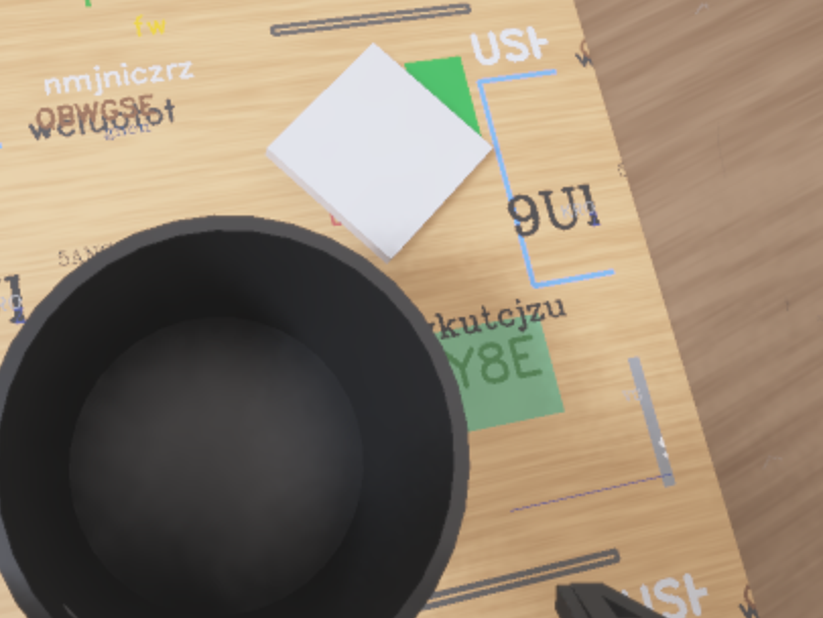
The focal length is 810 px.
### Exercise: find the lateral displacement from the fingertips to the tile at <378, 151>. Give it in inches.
1.3 in right, more or less.

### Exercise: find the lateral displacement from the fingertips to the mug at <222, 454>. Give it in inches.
0.5 in left, more or less.

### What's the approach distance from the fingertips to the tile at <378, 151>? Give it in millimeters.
It's 141 mm.

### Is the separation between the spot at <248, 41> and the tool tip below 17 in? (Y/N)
Y.

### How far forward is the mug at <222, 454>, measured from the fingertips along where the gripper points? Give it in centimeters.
Approx. 9.8 cm.

